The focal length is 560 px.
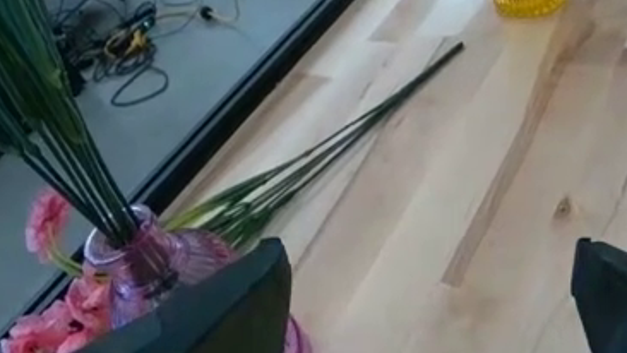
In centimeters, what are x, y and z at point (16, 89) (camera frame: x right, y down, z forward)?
(-9.2, -2.7, 18.6)

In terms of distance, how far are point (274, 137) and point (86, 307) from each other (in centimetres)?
18.8

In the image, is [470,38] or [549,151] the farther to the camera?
[470,38]

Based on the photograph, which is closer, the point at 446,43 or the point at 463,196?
the point at 463,196

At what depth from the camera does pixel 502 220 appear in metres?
0.316

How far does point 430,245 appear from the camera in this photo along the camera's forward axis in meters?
0.325

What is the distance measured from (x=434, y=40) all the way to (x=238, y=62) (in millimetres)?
1934

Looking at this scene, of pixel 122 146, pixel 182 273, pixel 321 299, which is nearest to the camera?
pixel 182 273

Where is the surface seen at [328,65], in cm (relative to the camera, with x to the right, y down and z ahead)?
(1.5, -9.9, 49.7)

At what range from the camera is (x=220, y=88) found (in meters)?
2.235

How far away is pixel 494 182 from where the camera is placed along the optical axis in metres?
0.337

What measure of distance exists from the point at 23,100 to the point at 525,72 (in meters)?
0.327

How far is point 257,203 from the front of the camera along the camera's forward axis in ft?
1.298

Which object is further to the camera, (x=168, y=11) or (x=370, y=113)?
(x=168, y=11)

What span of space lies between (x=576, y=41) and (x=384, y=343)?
27.0 cm

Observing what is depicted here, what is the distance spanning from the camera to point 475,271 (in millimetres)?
301

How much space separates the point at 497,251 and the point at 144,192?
0.269 metres

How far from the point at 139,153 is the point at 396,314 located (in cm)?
194.5

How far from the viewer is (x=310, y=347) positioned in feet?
1.013

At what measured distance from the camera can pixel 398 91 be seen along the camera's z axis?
0.434 m

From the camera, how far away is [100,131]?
2.336 metres

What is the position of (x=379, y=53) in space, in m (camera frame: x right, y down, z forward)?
(0.059, -0.107, 0.481)

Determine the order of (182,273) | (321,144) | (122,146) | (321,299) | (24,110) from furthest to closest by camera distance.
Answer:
(122,146), (321,144), (321,299), (182,273), (24,110)
